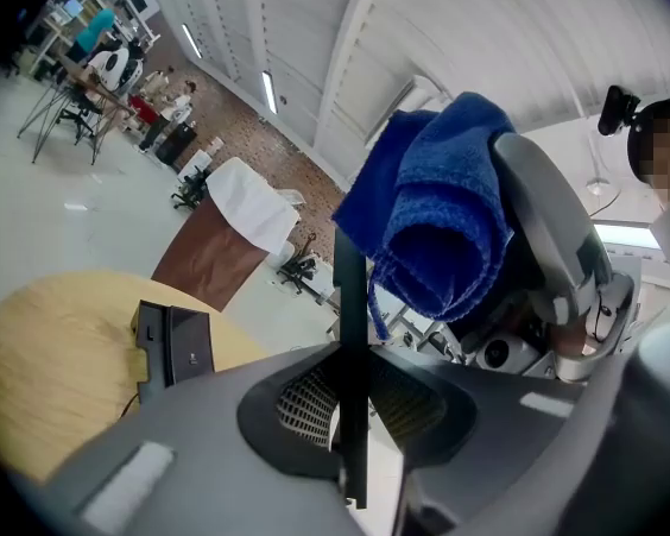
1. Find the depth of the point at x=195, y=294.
0.77 meters
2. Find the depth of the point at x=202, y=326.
0.26 meters
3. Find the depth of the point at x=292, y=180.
3.94 meters
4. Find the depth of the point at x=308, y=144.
3.94 meters
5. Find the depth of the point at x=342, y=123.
2.66 meters
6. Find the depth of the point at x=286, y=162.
3.85 meters
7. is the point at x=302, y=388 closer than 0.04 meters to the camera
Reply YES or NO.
NO
